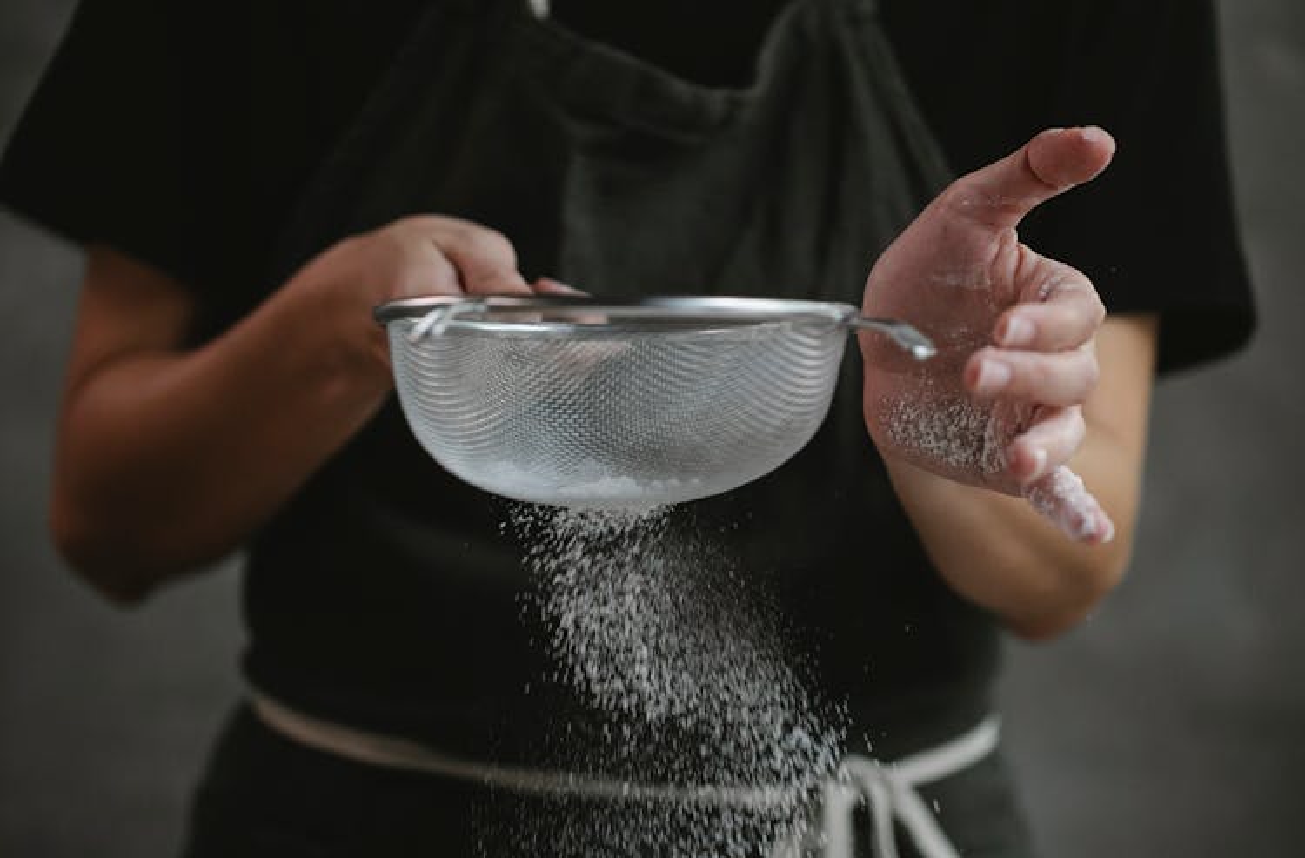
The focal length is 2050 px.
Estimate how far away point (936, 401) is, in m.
0.86
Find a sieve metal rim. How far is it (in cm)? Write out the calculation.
Pixel: (620, 310)
Endpoints: (373, 314), (856, 314)
Size in the image = 856 - 373 = 483 px
True size: about 19.2 cm
Distance from the camera = focal length * true size / size in the image = 2050 * 19.2 / 483 = 81.5 cm
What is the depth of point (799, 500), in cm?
116.3
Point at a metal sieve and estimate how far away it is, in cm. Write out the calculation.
Pixel: (616, 390)
Endpoints: (402, 395), (930, 354)
Size in the image = sqrt((930 - 402)^2 + (395 - 354)^2) = 530 px
True size: about 23.4 cm
Distance from the camera = focal length * true size / size in the image = 2050 * 23.4 / 530 = 90.5 cm
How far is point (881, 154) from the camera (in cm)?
119.8
